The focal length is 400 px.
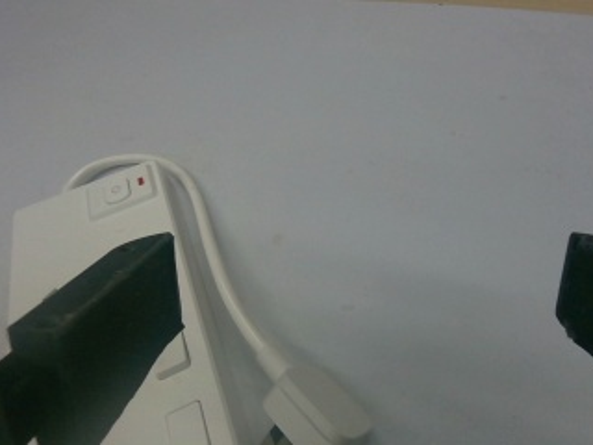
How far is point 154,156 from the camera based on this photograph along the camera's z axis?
0.939ft

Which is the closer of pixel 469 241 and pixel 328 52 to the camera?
pixel 469 241

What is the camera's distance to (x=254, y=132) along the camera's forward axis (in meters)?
0.293

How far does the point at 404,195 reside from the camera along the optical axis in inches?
9.37

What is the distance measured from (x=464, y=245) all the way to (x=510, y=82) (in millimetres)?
155

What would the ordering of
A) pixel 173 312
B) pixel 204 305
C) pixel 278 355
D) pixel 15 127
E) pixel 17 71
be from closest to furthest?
pixel 173 312
pixel 278 355
pixel 204 305
pixel 15 127
pixel 17 71

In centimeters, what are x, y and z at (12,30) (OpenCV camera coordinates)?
(-30.0, -20.3, 44.9)

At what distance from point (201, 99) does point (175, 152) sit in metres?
0.061

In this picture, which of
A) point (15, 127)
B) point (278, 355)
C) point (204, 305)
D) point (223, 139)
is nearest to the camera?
point (278, 355)

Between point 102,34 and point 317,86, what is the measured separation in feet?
0.811

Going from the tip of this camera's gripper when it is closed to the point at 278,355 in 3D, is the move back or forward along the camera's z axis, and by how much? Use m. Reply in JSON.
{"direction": "forward", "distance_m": 0.059}

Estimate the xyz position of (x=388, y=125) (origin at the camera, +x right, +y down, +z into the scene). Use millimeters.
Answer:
(64, -68, 277)

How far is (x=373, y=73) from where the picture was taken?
1.034 ft

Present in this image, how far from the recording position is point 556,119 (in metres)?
0.257

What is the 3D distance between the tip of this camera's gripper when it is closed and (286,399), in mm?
71

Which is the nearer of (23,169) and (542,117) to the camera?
(542,117)

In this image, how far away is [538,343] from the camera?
176 mm

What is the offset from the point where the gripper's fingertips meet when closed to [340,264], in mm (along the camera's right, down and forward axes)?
(6, 14, 106)

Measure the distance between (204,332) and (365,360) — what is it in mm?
74

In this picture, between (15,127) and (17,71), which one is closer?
(15,127)

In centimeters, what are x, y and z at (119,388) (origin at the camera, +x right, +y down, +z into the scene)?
(-3.2, 3.0, 7.5)

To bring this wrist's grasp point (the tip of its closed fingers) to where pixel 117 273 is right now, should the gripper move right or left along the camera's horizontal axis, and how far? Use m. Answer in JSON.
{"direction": "left", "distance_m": 0.051}

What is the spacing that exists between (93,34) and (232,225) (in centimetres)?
30.7

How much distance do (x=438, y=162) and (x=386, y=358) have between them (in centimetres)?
13.1

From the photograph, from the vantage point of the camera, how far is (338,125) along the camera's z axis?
284mm

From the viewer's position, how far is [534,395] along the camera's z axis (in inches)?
6.44

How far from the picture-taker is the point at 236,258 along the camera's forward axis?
230mm
